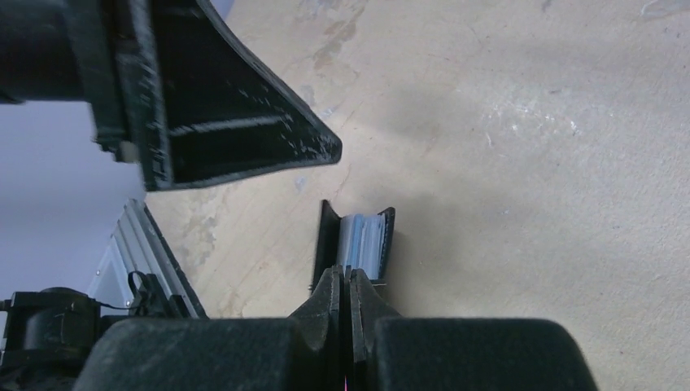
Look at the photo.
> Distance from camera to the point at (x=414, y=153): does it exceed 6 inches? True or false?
True.
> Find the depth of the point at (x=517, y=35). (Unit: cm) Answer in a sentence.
The estimated depth of the point at (x=517, y=35) from the camera is 23.0 centimetres.
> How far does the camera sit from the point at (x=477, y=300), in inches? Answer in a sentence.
In this image, the depth of the point at (x=477, y=300) is roughly 8.1 inches.
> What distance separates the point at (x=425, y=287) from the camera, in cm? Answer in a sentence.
Looking through the camera, the point at (x=425, y=287) is about 22.9 centimetres away.
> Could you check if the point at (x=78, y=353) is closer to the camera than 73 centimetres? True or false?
True.
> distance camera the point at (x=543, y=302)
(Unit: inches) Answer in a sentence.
The point at (x=543, y=302) has a depth from the camera of 7.3 inches.
